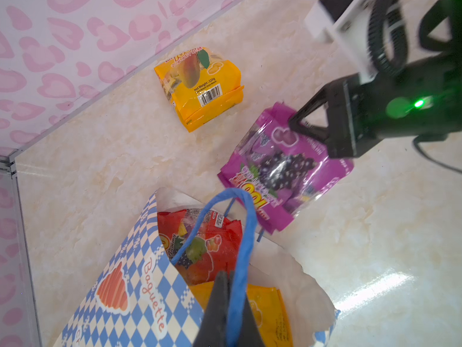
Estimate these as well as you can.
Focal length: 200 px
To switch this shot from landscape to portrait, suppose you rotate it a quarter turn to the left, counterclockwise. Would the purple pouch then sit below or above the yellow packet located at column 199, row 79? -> above
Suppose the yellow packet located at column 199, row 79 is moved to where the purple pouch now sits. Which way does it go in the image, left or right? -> right
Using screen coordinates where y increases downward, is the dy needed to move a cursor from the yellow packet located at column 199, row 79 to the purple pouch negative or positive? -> positive
